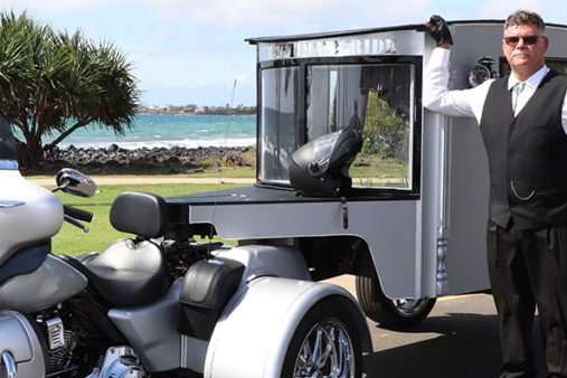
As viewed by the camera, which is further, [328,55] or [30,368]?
[328,55]

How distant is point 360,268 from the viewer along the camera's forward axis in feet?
18.4

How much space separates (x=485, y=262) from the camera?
597 centimetres

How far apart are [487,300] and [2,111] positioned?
17927mm

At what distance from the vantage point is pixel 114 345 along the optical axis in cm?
425

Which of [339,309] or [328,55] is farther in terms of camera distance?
[328,55]

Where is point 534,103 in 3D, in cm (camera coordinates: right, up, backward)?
(131, 44, -500)

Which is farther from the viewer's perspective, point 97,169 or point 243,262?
point 97,169

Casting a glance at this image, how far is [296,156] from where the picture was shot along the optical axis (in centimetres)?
554

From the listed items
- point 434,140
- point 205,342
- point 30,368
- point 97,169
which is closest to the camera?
point 30,368

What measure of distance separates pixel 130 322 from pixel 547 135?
2355 millimetres

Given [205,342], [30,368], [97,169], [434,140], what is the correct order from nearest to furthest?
1. [30,368]
2. [205,342]
3. [434,140]
4. [97,169]

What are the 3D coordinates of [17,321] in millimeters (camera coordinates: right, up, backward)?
(-1047, -521, -3624)

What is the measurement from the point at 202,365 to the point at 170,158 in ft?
85.0

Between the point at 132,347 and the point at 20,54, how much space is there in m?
21.4

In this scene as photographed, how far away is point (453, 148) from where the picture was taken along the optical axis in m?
5.64

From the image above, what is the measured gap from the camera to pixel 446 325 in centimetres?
781

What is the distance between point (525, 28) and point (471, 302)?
4220mm

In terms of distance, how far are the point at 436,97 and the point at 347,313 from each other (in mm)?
1367

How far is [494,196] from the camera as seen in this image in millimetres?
5246

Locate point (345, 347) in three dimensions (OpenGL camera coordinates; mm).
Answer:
(318, -819, -4835)

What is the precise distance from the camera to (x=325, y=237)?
572 cm

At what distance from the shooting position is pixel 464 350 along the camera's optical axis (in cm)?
697
